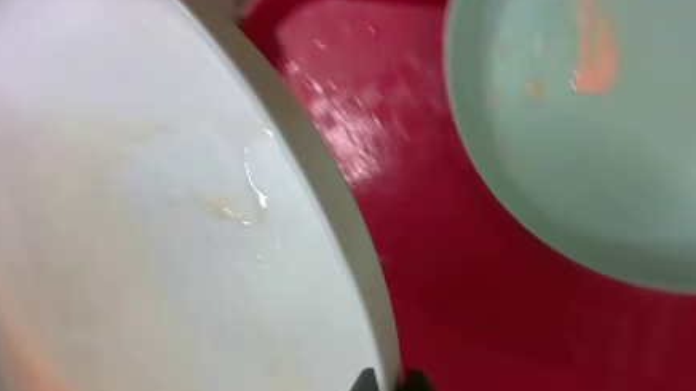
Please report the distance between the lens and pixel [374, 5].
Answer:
261 mm
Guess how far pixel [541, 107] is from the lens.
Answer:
218 mm
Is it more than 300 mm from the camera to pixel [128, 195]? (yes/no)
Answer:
no
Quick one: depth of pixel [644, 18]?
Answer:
198 mm
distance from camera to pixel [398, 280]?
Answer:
247 mm
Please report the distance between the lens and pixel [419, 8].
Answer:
250 mm
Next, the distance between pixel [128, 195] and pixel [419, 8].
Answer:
174 mm
